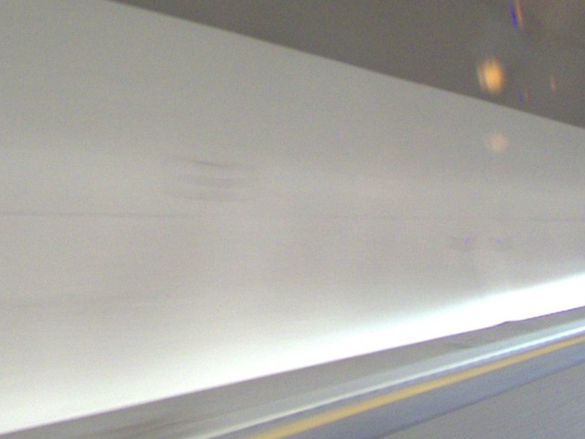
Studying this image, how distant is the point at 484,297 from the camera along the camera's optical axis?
31.2 feet

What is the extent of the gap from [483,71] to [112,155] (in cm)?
581

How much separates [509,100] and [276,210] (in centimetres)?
498

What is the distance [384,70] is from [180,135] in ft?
9.74

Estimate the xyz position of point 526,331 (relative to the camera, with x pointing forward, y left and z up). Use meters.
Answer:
(9.12, -2.92, -1.36)

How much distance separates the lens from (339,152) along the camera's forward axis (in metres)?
7.41

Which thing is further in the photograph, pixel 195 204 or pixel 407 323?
pixel 407 323

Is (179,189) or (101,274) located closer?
(101,274)

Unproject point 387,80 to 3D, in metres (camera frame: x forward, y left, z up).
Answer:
(7.81, -1.03, 1.49)

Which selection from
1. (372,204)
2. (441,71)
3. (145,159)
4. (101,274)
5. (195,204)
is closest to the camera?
(101,274)

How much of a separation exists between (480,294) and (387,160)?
8.25ft

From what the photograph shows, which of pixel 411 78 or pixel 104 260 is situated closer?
pixel 104 260

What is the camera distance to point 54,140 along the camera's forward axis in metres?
4.82

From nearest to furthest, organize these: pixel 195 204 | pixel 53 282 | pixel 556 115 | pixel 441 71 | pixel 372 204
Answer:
pixel 53 282
pixel 195 204
pixel 372 204
pixel 441 71
pixel 556 115

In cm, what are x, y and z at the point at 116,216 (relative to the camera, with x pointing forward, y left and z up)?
(523, 139, 2)

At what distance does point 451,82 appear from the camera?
350 inches

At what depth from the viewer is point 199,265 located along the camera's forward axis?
583 centimetres

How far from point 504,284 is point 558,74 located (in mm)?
3297

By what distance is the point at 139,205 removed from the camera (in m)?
5.43

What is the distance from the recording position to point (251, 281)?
6.27 meters

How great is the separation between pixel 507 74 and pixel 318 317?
16.2ft

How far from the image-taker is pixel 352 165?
763 cm

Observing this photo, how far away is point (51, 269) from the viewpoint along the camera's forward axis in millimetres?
4740
